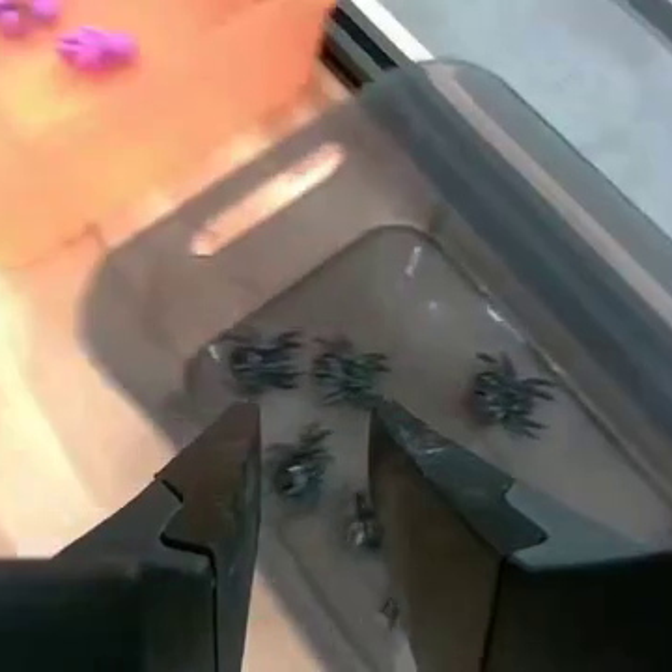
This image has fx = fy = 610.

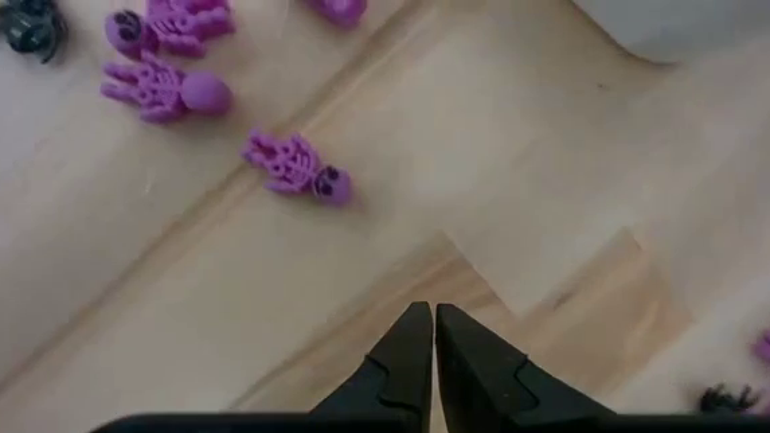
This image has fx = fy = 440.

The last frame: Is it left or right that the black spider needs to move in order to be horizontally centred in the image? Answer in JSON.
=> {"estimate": "left"}
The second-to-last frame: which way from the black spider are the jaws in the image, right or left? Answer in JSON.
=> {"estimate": "left"}
